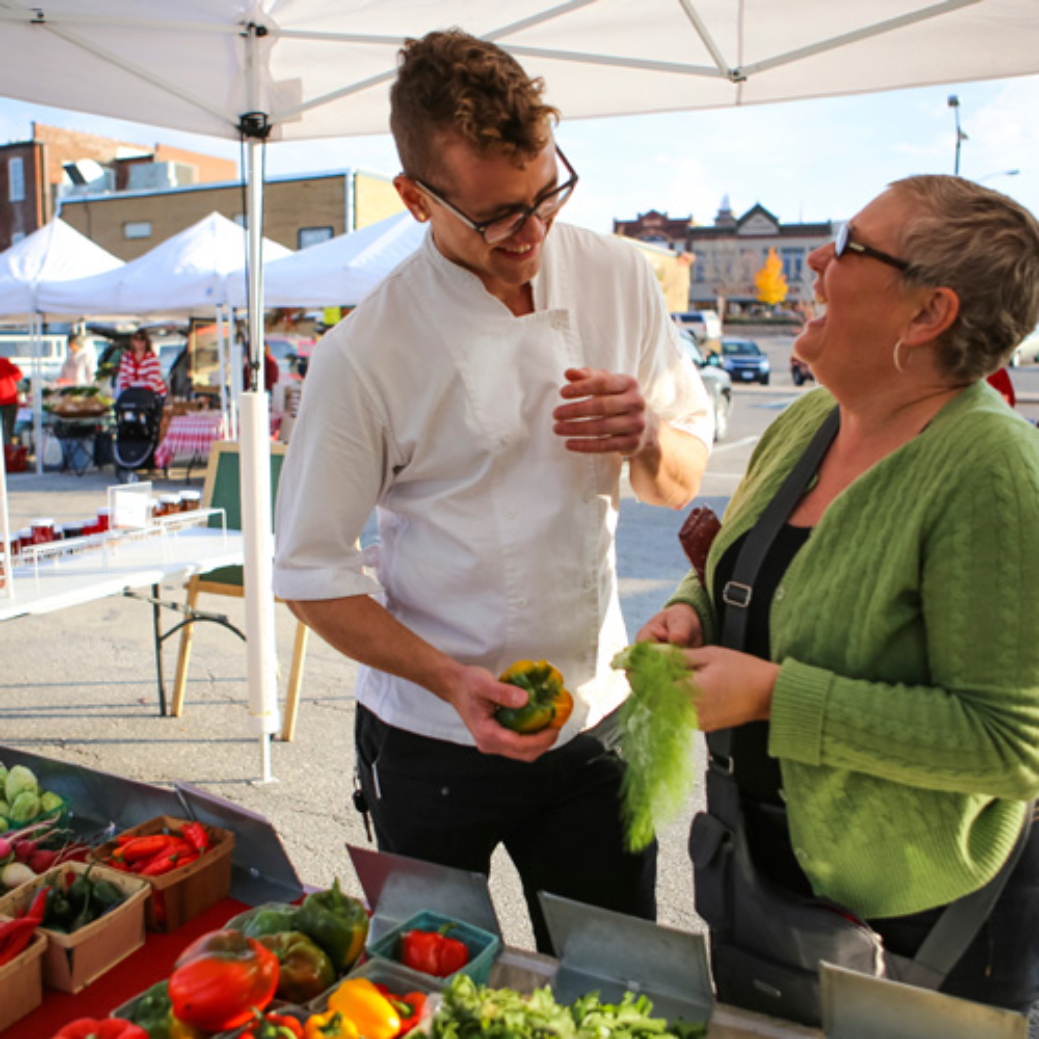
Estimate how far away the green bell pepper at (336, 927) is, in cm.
167.7
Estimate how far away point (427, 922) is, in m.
1.672
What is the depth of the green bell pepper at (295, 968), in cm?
159.5
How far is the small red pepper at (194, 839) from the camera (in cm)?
201.5
